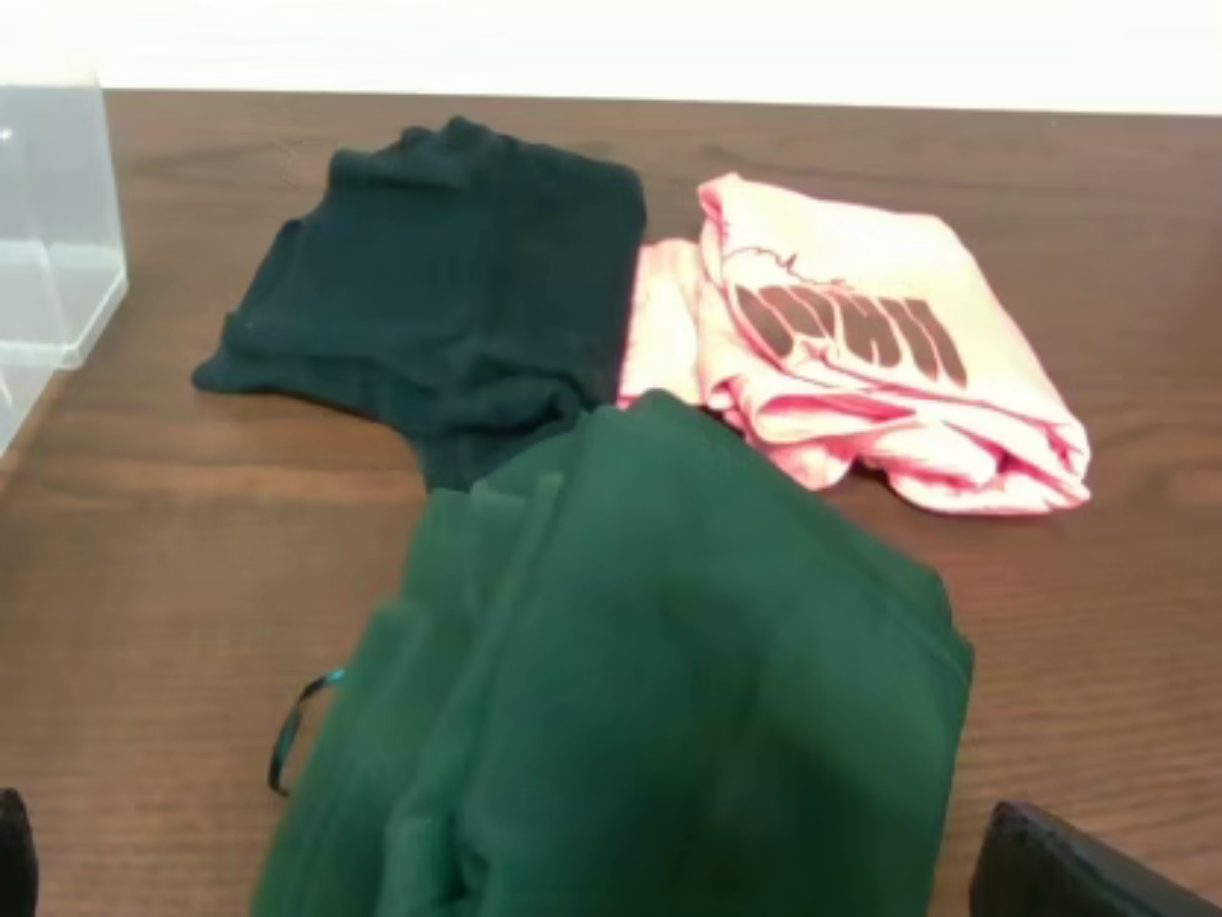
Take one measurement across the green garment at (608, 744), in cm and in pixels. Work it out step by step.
True span ≈ 13.9 cm
Endpoints: (340, 698), (945, 803)
Apparent span = √((945 - 340)² + (803 - 698)²) = 614 px
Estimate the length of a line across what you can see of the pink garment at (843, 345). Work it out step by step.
True span ≈ 15.6 cm
Endpoints: (634, 303), (1052, 388)
Apparent span = √((1052 - 634)² + (388 - 303)²) = 427 px
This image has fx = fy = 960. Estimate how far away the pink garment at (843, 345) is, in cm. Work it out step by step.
Depth = focal length · true span / apparent span = 960 · 15.6 / 427 = 35.1 cm
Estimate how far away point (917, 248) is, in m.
0.385
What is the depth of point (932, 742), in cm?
22.2
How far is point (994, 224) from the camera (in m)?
0.476
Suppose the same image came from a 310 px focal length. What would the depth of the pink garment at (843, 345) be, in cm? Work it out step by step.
Depth = focal length · true span / apparent span = 310 · 15.6 / 427 = 11.3 cm
